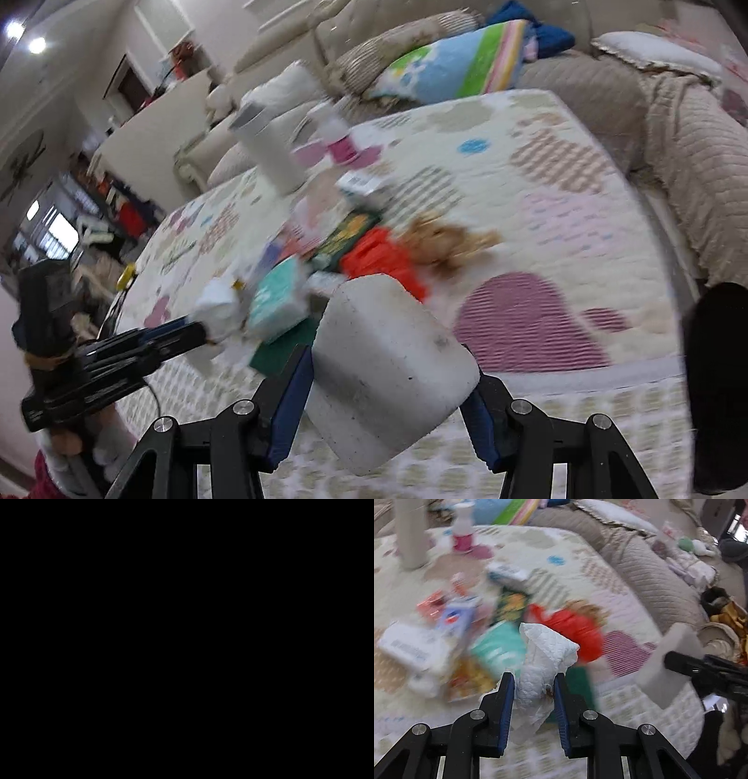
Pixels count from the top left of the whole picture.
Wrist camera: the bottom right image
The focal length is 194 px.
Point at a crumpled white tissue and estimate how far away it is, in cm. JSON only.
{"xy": [544, 656], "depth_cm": 12.2}
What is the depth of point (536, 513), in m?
0.946
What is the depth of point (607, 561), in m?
1.160
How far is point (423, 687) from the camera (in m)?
0.173
